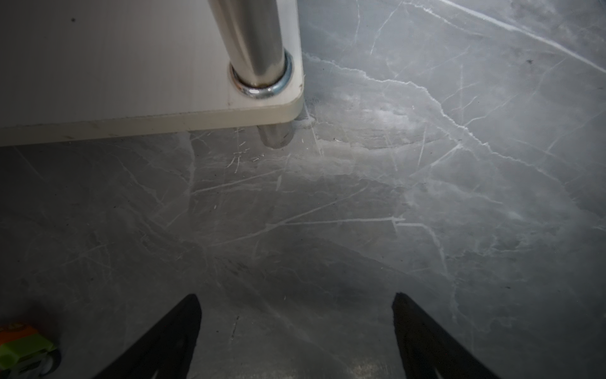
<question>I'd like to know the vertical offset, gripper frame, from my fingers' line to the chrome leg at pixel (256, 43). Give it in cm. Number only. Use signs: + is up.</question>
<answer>+9.5</answer>
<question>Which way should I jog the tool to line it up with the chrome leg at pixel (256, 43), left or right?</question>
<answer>left</answer>
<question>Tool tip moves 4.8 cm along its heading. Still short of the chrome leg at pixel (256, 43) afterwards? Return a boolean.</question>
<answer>false</answer>
